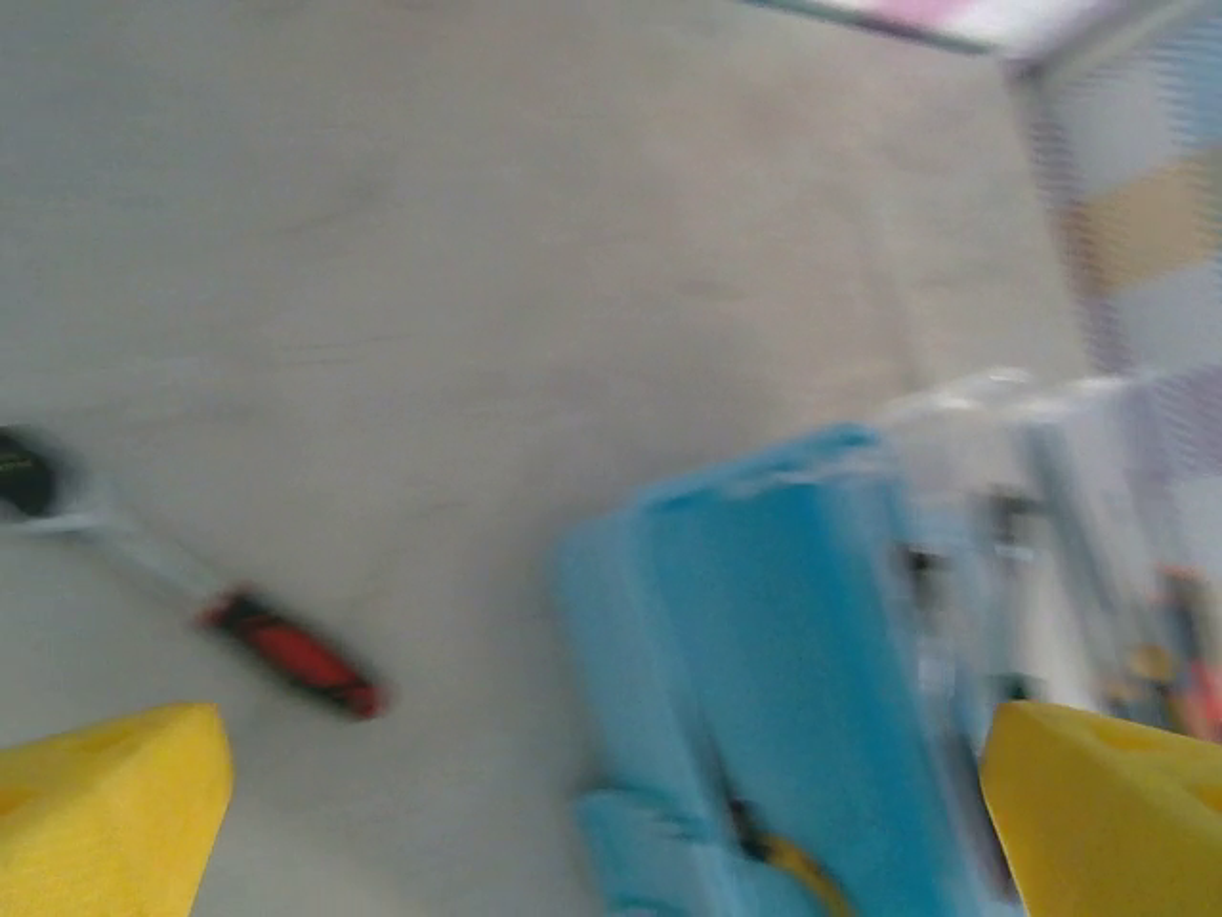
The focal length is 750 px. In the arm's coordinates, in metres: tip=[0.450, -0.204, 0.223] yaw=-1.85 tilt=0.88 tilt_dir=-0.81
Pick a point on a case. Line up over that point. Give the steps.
Case: at (785, 650)
Where the gripper would land: (297, 700)
Gap right in the image ≈ 0.227 m
Gap up in the image ≈ 0.018 m
Image right, in the arm's axes = (cos(yaw), sin(yaw)) = (cos(-1.85), sin(-1.85)) = (-0.276, -0.961)
Image up, in the arm's axes = (-sin(yaw), cos(yaw)) = (0.961, -0.276)
Move = gap right × image right + gap up × image up = 0.227 × (-0.276, -0.961) + 0.018 × (0.961, -0.276) = (-0.045, -0.223) m
Target = tip + move = (0.450, -0.204) + (-0.045, -0.223) = (0.405, -0.427) m
Distance to move = √((-0.045)² + (-0.223)²) = 0.227 m
Lined up already (within 0.02 m)? 0.227 ≥ 0.02, so no
